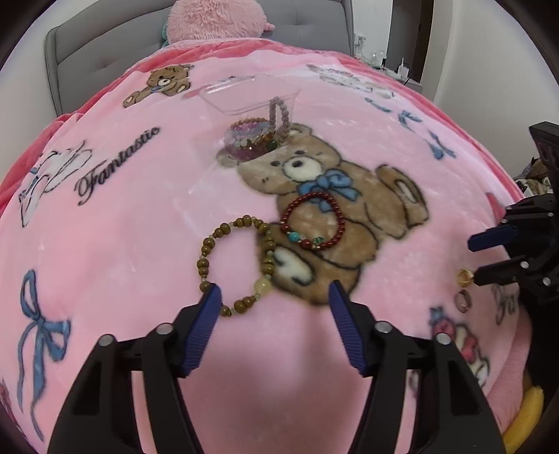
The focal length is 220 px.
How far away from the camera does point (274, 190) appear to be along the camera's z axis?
19.7 cm

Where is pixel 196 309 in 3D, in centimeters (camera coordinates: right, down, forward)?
(-3.6, 3.4, 8.9)

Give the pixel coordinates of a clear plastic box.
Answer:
(249, 96)

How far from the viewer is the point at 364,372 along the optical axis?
6.1 cm

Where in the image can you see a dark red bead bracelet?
[312,220]

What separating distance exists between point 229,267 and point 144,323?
0.078m

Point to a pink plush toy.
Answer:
[209,17]

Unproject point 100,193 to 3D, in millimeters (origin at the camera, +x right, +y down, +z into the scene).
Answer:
(-215, -50, 193)

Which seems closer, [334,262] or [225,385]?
[225,385]

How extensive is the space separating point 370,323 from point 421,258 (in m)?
0.120

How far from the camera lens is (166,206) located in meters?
0.187

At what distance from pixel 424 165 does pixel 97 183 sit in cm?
43.5

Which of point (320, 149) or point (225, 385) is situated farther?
point (320, 149)

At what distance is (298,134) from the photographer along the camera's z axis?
0.259 m

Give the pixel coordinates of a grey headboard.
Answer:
[87, 45]

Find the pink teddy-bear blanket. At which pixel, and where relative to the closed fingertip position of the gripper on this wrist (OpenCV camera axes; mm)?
(122, 245), offset (-141, -25, 30)

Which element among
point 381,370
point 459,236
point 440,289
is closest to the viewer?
point 381,370

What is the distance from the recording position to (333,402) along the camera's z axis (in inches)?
3.92

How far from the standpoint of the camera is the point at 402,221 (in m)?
0.180

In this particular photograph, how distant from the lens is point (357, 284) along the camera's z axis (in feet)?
0.479

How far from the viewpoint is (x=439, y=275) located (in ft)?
0.484

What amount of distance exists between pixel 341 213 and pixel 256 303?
0.344 feet

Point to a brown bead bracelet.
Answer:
(235, 265)
